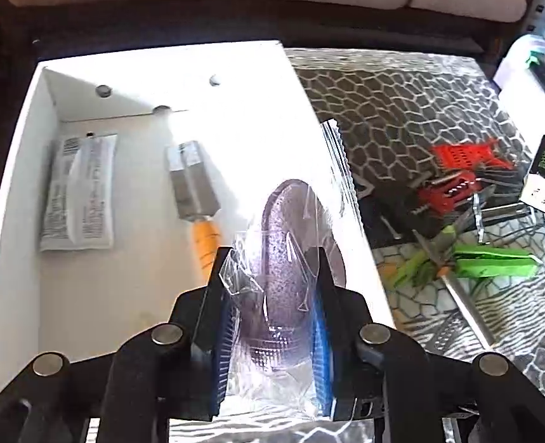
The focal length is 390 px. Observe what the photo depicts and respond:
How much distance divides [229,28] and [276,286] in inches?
42.52

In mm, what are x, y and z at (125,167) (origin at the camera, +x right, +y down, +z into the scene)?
(-178, -62, 450)

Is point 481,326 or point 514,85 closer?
point 481,326

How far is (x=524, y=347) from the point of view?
0.396 m

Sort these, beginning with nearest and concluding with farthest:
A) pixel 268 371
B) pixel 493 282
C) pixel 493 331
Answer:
pixel 268 371 → pixel 493 331 → pixel 493 282

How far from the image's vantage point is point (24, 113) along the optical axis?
347 millimetres

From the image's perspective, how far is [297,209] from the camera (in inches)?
4.96

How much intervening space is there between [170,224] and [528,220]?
0.509 m

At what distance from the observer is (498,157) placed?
572mm

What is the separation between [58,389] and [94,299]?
32.8 cm

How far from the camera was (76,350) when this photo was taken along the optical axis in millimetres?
329

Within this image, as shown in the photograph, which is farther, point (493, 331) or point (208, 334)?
point (493, 331)

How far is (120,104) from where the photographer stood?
47.1 centimetres

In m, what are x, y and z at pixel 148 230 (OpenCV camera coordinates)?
(-0.134, 0.012, 0.411)

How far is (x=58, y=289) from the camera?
0.355m

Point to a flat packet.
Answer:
[78, 193]

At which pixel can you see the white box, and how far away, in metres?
(18, 158), 0.325 metres

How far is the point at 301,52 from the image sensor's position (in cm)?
63.7

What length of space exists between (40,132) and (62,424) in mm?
427
